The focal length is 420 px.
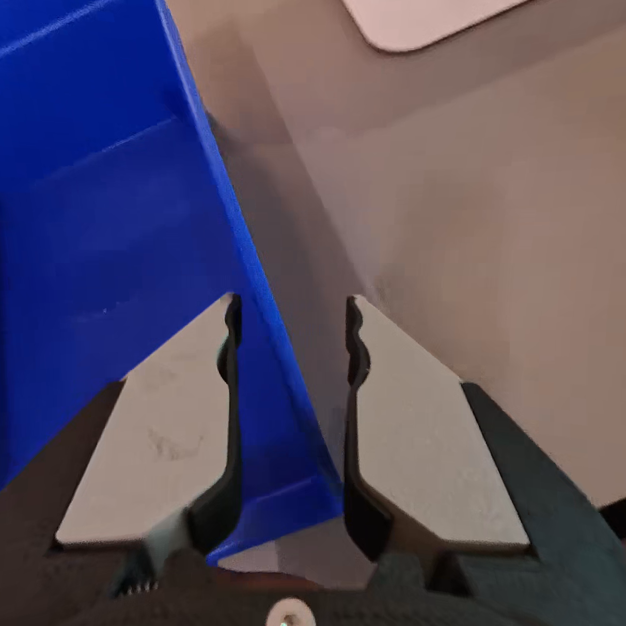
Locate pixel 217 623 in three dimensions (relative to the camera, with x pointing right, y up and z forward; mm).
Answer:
(-11, -37, 47)

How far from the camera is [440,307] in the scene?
0.703 feet

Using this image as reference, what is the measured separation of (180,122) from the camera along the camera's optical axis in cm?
30.1

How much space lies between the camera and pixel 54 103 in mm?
269

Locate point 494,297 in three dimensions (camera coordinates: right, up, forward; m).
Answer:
(0.089, 0.006, 0.211)

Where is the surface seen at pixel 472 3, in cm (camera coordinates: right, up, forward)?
(10.2, 19.8, 28.6)

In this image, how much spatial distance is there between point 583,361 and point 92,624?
208 millimetres

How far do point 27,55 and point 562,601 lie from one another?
331mm

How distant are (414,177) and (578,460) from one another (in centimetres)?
16.5

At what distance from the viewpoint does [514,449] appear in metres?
0.078

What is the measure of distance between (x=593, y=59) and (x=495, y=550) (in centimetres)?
29.6

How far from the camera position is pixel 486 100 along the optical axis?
25.9 cm

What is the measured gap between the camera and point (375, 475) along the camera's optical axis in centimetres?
7.2

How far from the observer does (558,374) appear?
19.2 centimetres

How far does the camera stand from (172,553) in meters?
0.058

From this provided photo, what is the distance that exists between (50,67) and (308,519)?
0.291 metres

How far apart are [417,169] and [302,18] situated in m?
0.164

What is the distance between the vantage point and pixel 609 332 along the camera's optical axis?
195 mm
